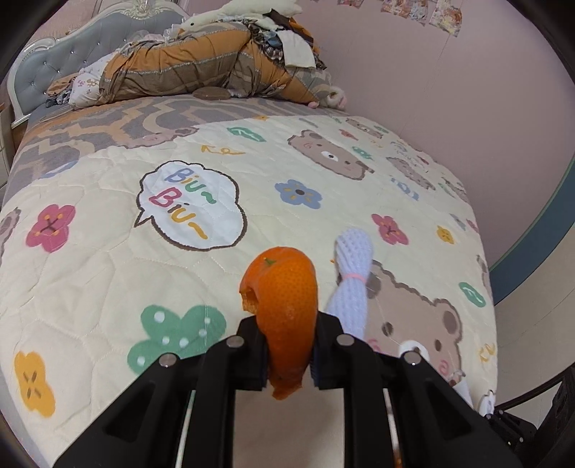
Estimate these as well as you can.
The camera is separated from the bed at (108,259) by 16.8 centimeters.
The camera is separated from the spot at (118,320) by 13.9 centimeters.
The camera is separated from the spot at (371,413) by 4.4 centimeters.
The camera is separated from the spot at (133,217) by 21.3 centimeters.
